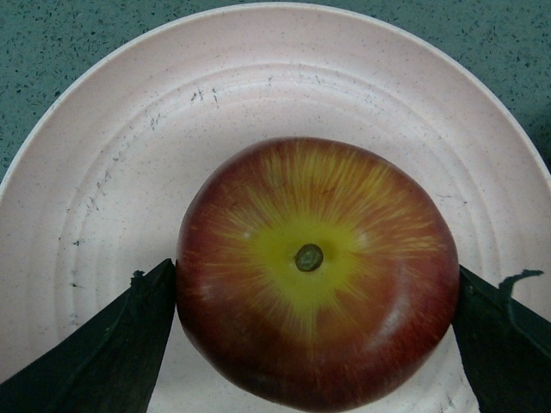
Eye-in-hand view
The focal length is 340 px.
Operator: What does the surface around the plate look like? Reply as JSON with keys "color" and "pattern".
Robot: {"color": "dark green", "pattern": "speckled"}
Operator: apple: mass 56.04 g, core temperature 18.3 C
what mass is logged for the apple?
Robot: 56.04 g
Operator: Based on this photo, what's the distance between pixel (461, 288) and the plate @ (111, 173) (m)? Just the number.
Robot: 0.141
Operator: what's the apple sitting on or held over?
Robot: a pale plate
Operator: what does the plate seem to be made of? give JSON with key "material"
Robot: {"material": "plastic"}
